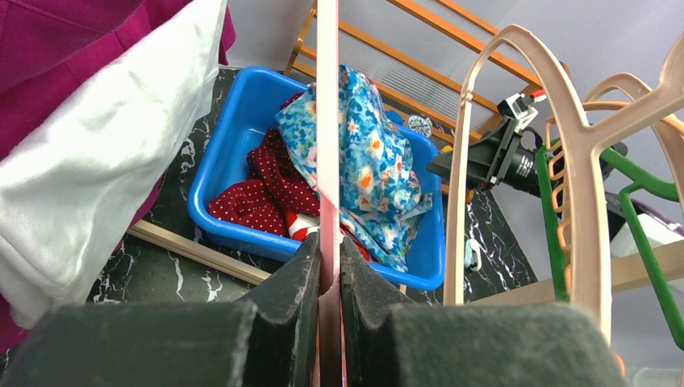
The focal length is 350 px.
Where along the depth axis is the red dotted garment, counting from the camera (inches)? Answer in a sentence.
The distance from the camera to the red dotted garment is 22.2 inches.
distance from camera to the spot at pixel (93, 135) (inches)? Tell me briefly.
The depth at the spot at pixel (93, 135) is 8.4 inches.
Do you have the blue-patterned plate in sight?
No
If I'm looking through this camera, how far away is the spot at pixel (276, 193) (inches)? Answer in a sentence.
Looking through the camera, the spot at pixel (276, 193) is about 21.4 inches away.
